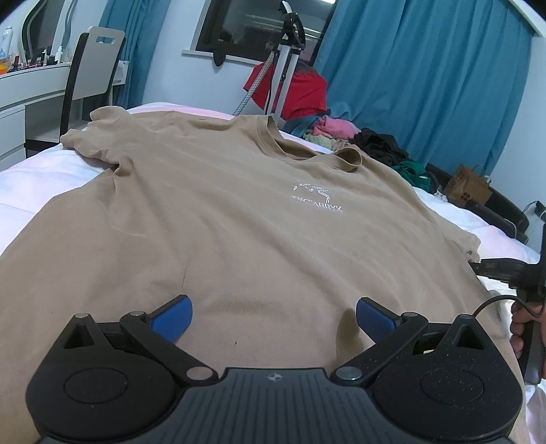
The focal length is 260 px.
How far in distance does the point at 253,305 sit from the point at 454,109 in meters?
1.868

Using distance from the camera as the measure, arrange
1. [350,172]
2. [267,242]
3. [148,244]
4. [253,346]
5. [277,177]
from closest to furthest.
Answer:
[253,346] < [148,244] < [267,242] < [277,177] < [350,172]

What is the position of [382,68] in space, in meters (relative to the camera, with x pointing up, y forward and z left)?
(0.992, 1.173, -0.627)

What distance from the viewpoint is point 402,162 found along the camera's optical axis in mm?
1159

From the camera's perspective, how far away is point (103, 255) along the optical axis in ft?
0.434

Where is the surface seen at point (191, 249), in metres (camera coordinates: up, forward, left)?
(-0.009, 0.163, 0.056)

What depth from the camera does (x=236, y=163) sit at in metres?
0.297

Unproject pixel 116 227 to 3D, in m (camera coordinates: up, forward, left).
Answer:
(0.005, 0.152, 0.111)

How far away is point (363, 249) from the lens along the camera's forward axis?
22.5 cm

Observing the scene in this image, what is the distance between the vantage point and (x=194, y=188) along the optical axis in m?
0.216

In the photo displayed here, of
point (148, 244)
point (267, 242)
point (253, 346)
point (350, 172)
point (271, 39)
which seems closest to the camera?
point (253, 346)

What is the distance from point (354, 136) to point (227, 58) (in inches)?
35.88

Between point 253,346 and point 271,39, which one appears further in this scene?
point 271,39

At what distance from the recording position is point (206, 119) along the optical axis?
1.286ft

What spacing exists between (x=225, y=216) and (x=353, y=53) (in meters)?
1.463

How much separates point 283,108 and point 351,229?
3.451 feet

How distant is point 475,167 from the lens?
1457 millimetres

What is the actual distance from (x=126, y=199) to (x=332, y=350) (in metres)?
0.186

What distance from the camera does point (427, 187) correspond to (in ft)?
3.382

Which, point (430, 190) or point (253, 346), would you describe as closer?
point (253, 346)

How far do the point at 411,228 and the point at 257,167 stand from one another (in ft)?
0.678

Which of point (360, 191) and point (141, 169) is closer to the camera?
point (141, 169)

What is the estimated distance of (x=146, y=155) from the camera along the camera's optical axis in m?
0.229
